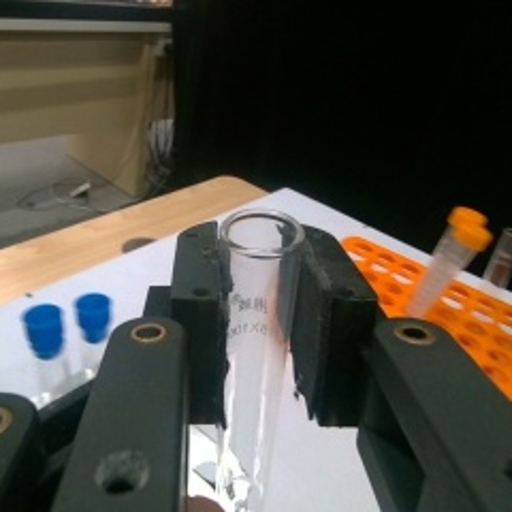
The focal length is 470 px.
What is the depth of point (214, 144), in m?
1.53
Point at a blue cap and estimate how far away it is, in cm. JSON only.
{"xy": [43, 325], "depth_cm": 19.2}
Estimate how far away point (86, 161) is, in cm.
219.3
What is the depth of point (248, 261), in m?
0.09
